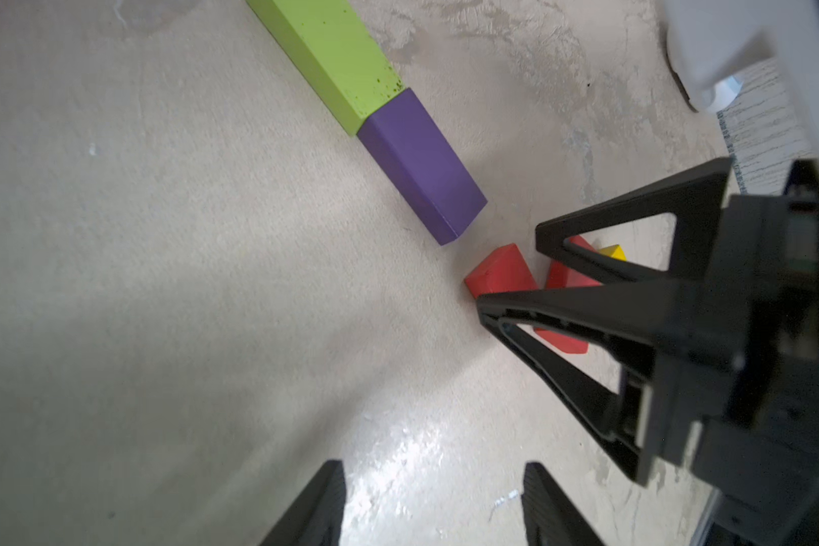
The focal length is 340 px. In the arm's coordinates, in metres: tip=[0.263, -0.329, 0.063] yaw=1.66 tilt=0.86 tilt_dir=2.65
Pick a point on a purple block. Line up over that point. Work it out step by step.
Purple block: pixel (401, 136)
Spot straight below the gripper: (375, 447)
Error right in the picture ≈ 0.000 m
Error up in the picture ≈ 0.119 m
Picture right, in the arm's axes = (cos(yaw), sin(yaw)) = (cos(1.66), sin(1.66)) = (-0.089, 0.996)
Picture up, in the arm's axes = (-sin(yaw), cos(yaw)) = (-0.996, -0.089)
Move = error right · picture right + error up · picture up = 0.000 · (-0.089, 0.996) + 0.119 · (-0.996, -0.089) = (-0.119, -0.011) m
Target = tip + move = (0.263, -0.329) + (-0.119, -0.011) = (0.144, -0.340) m
Distance to move = √((-0.119)² + (-0.011)²) = 0.120 m
Already lined up (within 0.02 m)? 0.120 ≥ 0.02, so no
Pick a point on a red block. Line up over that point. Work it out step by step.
Red block: pixel (502, 273)
Spot straight below the gripper: (375, 447)
Error right in the picture ≈ 0.057 m
Error up in the picture ≈ 0.071 m
Picture right, in the arm's axes = (cos(yaw), sin(yaw)) = (cos(1.66), sin(1.66)) = (-0.089, 0.996)
Picture up, in the arm's axes = (-sin(yaw), cos(yaw)) = (-0.996, -0.089)
Move = error right · picture right + error up · picture up = 0.057 · (-0.089, 0.996) + 0.071 · (-0.996, -0.089) = (-0.076, 0.050) m
Target = tip + move = (0.263, -0.329) + (-0.076, 0.050) = (0.187, -0.279) m
Distance to move = √((-0.076)² + 0.050²) = 0.091 m
Already lined up (within 0.02 m)? 0.091 ≥ 0.02, so no
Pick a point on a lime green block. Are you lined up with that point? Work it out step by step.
Lime green block: pixel (313, 23)
Spot straight below the gripper: (375, 447)
Error right in the picture ≈ -0.039 m
Error up in the picture ≈ 0.151 m
Picture right, in the arm's axes = (cos(yaw), sin(yaw)) = (cos(1.66), sin(1.66)) = (-0.089, 0.996)
Picture up, in the arm's axes = (-sin(yaw), cos(yaw)) = (-0.996, -0.089)
Move = error right · picture right + error up · picture up = -0.039 · (-0.089, 0.996) + 0.151 · (-0.996, -0.089) = (-0.147, -0.052) m
Target = tip + move = (0.263, -0.329) + (-0.147, -0.052) = (0.116, -0.381) m
Distance to move = √((-0.147)² + (-0.052)²) = 0.156 m
Lined up (within 0.02 m)? 0.156 ≥ 0.02, so no
